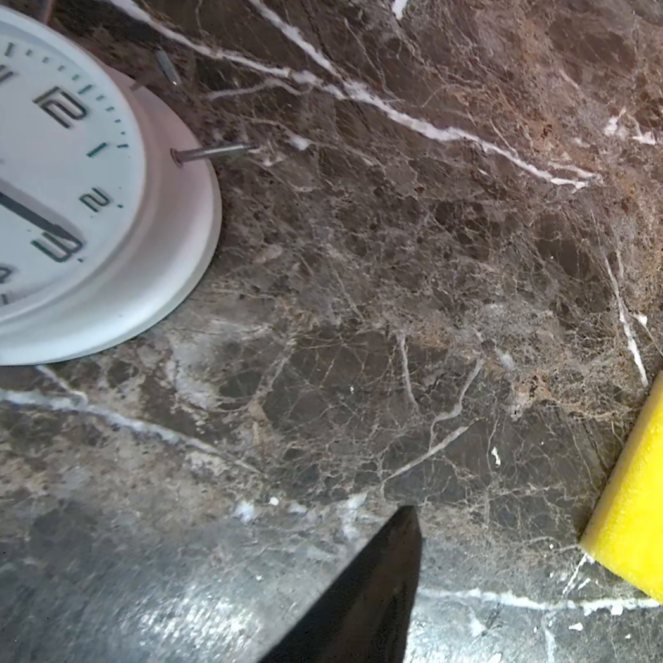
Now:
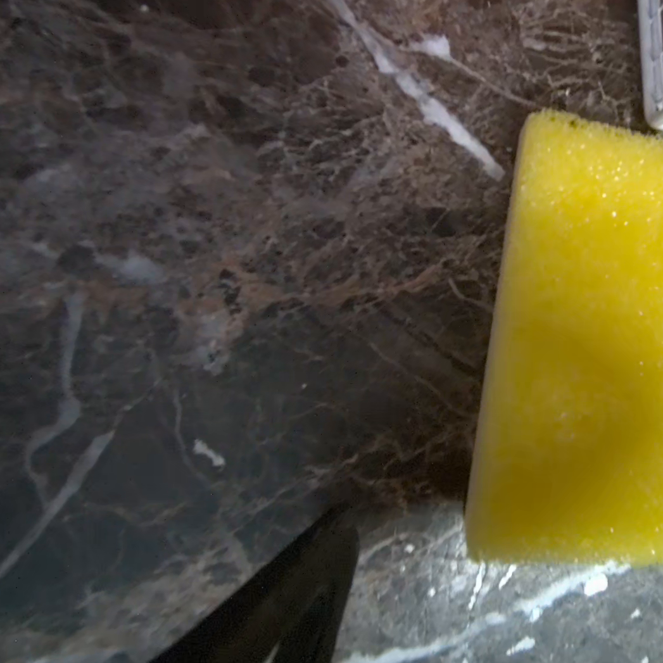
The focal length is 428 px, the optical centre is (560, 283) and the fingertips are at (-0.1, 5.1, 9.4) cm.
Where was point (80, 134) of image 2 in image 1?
[511, 295]
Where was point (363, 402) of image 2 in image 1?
[560, 462]
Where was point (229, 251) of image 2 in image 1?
[540, 368]
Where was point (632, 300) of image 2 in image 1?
out of view
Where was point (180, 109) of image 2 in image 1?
[547, 301]
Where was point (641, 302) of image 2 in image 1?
out of view
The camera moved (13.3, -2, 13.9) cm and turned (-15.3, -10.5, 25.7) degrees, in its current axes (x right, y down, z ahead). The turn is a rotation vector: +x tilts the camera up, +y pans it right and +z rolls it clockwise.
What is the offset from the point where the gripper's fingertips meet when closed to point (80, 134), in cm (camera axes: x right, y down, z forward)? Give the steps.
Same point in image 1: (511, 295)
Lens distortion: small
Without the rotation = (511, 295) rotated by (15.3, 10.5, -25.7) degrees = (572, 186)
Disparity in x = 572 - 80 = 492 px
Pixels from centre = 572 - 560 = 12 px
Depth = (focal length * move right - pixels from centre * move ahead) / disparity = (428 * 13.3 - 12 * 13.9) / 492 = (5692.4 - 166.8) / 492 = 5525.6 / 492 = 11.2 cm
Right of the camera ~ -12.6 cm
Down from the camera ~ -3.6 cm
Offset = (right, down, depth) - fingertips = (-12.6, -3.6, 11.2) - (-0.1, 5.1, 9.4) = (-12.5, -8.7, 1.8) cm
Between the fingers? no
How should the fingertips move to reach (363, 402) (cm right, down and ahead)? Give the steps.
Same point in image 1: (560, 462)
Lens distortion: small
Without the rotation = (560, 462) rotated by (15.3, 10.5, -25.7) degrees = (685, 311)
Disparity in x = 685 - 363 = 322 px
Pixels from centre = 685 - 560 = 125 px
Depth = (focal length * move right - pixels from centre * move ahead) / disparity = (428 * 13.3 - 125 * 13.9) / 322 = (5692.4 - 1737.5) / 322 = 3954.9 / 322 = 12.3 cm
Right of the camera ~ -5.7 cm
Down from the camera ~ 3.2 cm
Offset = (right, down, depth) - fingertips = (-5.7, 3.2, 12.3) - (-0.1, 5.1, 9.4) = (-5.6, -1.9, 2.9) cm
Between the fingers? no
